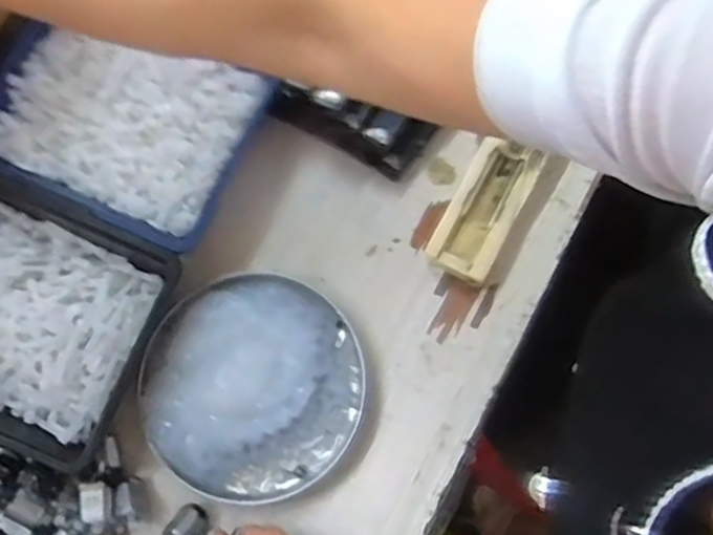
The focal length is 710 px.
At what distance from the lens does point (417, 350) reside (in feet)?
1.579

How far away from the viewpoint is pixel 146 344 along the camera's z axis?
1.554 feet

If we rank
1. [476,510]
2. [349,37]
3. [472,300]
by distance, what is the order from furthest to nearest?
[476,510] > [472,300] > [349,37]

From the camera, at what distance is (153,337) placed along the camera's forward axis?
47.4 cm

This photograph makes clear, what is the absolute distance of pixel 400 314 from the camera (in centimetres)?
48.9

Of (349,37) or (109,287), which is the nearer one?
(349,37)

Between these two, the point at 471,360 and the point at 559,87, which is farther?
the point at 471,360

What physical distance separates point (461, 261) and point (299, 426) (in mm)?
153

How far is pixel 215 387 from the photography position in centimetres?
45.1

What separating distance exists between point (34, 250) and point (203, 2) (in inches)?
10.42

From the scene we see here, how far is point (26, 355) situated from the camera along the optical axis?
45.4 cm

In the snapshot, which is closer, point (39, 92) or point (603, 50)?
point (603, 50)

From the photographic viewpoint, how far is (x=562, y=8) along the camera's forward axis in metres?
0.229

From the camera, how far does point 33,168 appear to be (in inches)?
17.93

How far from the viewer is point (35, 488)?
0.422m

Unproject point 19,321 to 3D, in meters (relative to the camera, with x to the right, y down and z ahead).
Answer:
(-0.218, 0.035, 0.460)

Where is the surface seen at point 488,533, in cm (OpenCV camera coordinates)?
(18.9, 38.2, 102.2)

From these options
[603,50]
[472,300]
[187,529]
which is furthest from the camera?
[472,300]

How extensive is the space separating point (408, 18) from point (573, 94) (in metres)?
0.070

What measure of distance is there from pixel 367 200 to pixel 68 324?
21.7 centimetres

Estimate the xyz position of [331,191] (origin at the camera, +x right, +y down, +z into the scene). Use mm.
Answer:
(-18, -54, 508)

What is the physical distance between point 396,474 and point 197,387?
0.139 meters

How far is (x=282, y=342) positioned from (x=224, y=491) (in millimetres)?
103
